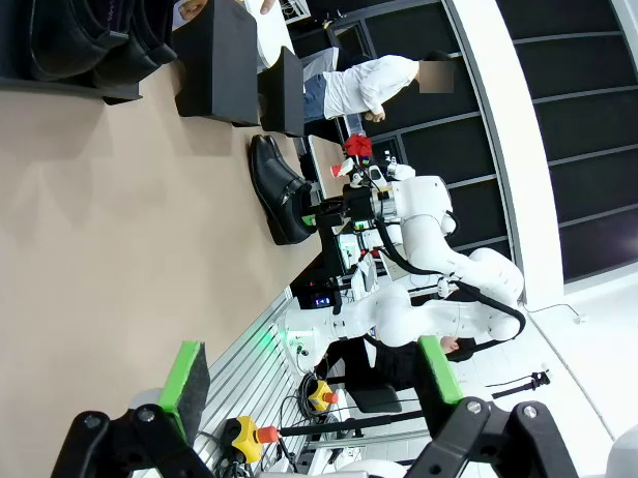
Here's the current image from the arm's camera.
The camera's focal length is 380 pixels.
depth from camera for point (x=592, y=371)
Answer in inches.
Roughly 98.4 in.
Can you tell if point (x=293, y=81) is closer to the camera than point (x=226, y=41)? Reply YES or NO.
NO
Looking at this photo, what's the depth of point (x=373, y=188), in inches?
Close to 33.0 in.
